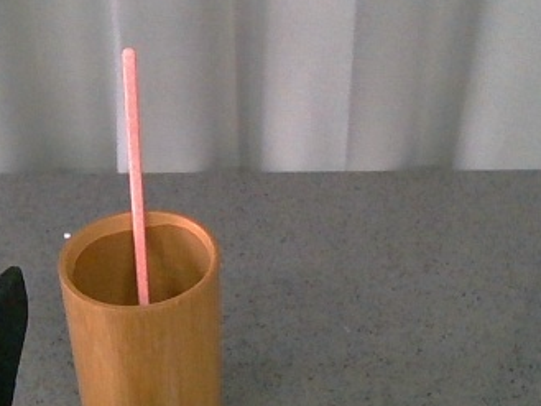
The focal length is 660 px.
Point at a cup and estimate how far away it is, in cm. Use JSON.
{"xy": [147, 360], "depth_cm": 32.3}
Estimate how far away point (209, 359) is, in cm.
35.2
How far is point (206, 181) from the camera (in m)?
0.639
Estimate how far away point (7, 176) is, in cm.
64.5
